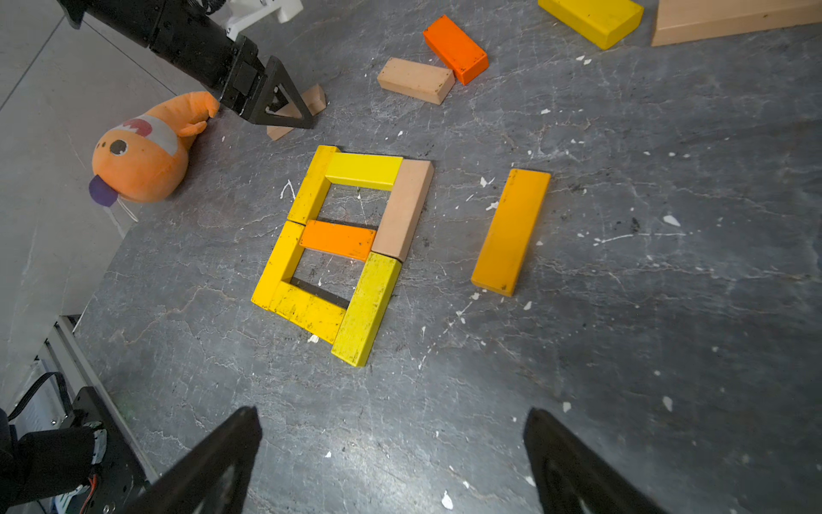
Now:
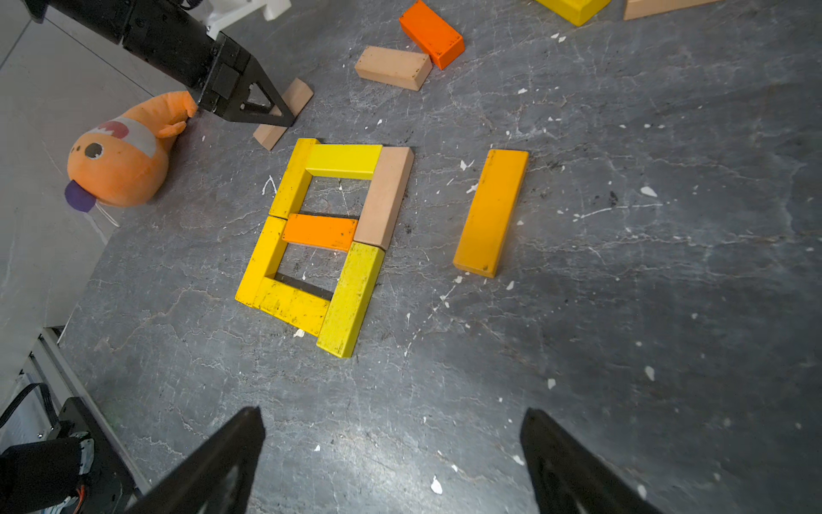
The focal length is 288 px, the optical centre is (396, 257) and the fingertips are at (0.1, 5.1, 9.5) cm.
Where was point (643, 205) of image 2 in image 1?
[665, 234]
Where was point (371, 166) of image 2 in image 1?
[391, 178]
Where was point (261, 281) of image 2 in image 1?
[277, 285]
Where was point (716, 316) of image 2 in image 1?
[737, 351]
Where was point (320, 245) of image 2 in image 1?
[337, 253]
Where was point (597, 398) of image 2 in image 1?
[612, 425]
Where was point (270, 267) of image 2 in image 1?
[287, 271]
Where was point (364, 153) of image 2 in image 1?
[384, 165]
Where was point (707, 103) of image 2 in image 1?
[734, 135]
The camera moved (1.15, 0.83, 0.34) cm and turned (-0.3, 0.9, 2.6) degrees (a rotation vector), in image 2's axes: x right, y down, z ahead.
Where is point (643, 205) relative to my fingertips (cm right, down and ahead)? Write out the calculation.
Match in image 1: (665, 234)
Lens distortion: small, but non-square pixels can throw off triangulation
Estimated depth: about 18.7 cm
Right of the camera: about 16.1 cm
Down from the camera: about -3.1 cm
Offset = (right, down, depth) - fingertips = (16.1, -3.1, 18.7) - (0.1, 5.1, 9.5) = (16.0, -8.2, 9.2) cm
Is that point where the fingertips would close? no
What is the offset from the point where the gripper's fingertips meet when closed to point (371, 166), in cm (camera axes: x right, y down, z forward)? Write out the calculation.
Match in image 1: (391, 178)
Lens distortion: small
With the camera's turn undone = (391, 178) rotated by (0.3, -0.9, -2.6) degrees = (383, 177)
Disparity in x = 383 - 371 = 12 px
Pixels from centre = 383 - 396 = -13 px
Depth = (focal length * move right - pixels from centre * move ahead) / disparity = (288 * 1.15 - (-13) * 0.34) / 12 = (331.2 - (-4.42)) / 12 = 335.62 / 12 = 28.0 cm
Right of the camera: about -2.4 cm
Down from the camera: about -8.2 cm
Offset = (right, down, depth) - fingertips = (-2.4, -8.2, 28.0) - (0.1, 5.1, 9.5) = (-2.5, -13.3, 18.5) cm
Is that point where the fingertips would close? no
